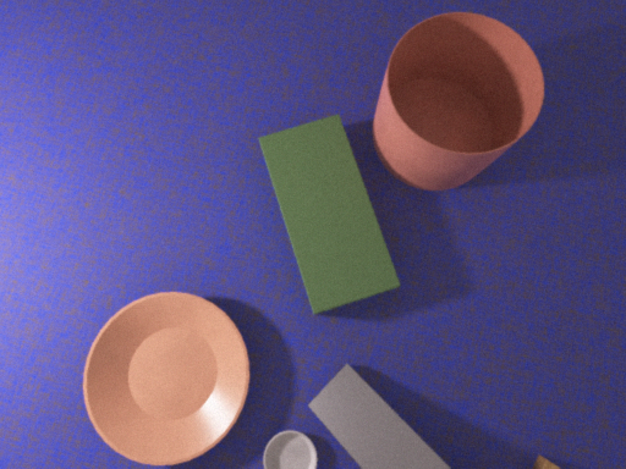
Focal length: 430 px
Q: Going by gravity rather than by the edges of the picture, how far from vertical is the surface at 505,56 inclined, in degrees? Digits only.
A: 0
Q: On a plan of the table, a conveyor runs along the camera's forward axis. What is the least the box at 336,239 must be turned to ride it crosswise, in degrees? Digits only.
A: 72
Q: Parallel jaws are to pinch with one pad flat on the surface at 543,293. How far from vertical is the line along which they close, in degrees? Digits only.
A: 0
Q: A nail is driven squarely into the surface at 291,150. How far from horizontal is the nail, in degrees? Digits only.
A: 90
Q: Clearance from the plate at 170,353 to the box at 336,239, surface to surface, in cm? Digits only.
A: 7.2
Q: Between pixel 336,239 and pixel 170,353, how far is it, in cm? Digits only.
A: 20.1
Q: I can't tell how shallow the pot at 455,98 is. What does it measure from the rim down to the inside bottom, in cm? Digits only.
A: 10.2
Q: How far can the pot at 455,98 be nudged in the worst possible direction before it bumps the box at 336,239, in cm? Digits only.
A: 3.1
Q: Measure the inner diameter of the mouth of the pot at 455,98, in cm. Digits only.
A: 13.5
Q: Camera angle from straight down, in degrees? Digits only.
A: 12
